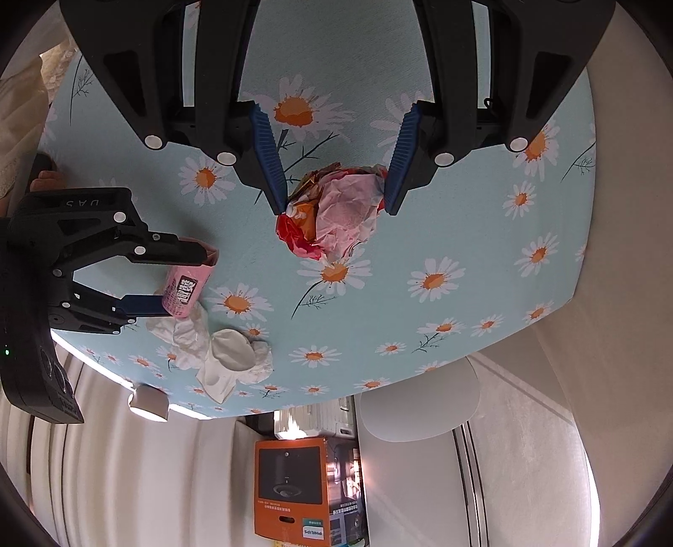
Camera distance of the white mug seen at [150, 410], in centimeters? 40.3
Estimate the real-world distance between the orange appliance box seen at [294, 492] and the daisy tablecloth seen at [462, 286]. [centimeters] 109.3
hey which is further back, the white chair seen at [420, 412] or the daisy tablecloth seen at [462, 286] white chair
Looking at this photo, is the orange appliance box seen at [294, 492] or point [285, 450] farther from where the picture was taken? point [285, 450]
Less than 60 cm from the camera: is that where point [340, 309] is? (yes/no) Yes.
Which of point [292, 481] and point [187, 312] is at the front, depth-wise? point [187, 312]
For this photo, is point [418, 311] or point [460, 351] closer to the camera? point [418, 311]
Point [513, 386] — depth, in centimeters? 82.3
